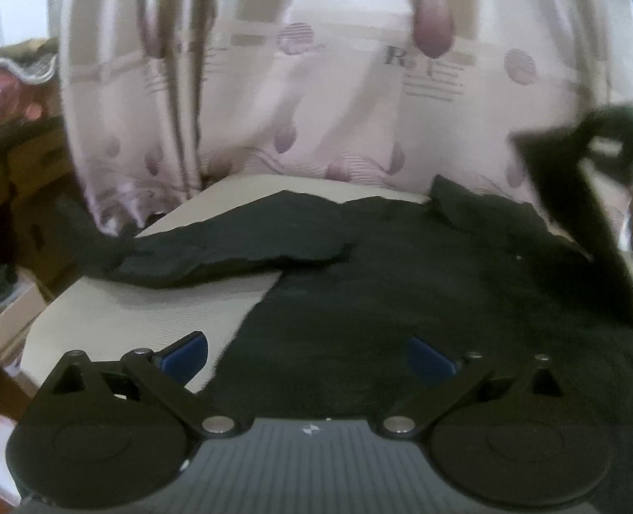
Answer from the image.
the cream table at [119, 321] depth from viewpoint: 28 centimetres
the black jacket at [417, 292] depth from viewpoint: 33 centimetres
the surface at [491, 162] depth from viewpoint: 53 centimetres
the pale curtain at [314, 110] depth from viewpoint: 58 centimetres
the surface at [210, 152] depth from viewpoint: 62 centimetres
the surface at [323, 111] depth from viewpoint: 58 centimetres
